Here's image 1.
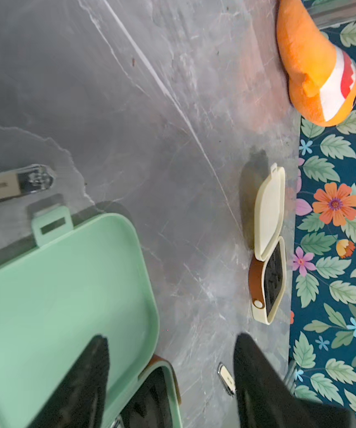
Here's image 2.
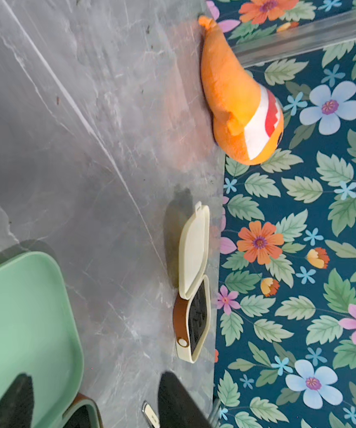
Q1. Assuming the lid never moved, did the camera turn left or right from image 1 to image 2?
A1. Right.

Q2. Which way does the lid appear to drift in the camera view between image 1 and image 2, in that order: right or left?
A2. Left.

